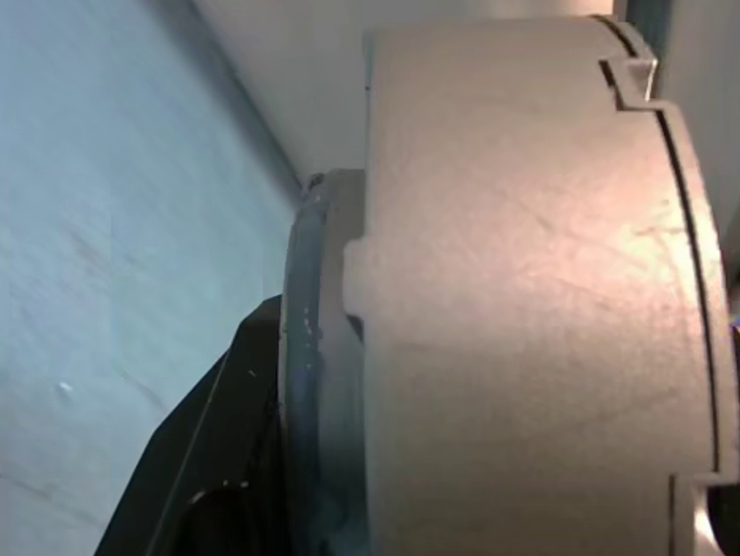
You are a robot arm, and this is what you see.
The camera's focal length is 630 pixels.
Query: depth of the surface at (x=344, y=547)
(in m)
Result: 0.069
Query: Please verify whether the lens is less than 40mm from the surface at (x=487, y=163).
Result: No
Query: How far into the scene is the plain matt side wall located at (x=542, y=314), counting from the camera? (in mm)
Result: 57
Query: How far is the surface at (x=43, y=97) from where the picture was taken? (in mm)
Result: 231
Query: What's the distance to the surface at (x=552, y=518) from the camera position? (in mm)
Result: 56
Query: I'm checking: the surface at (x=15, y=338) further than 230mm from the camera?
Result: No
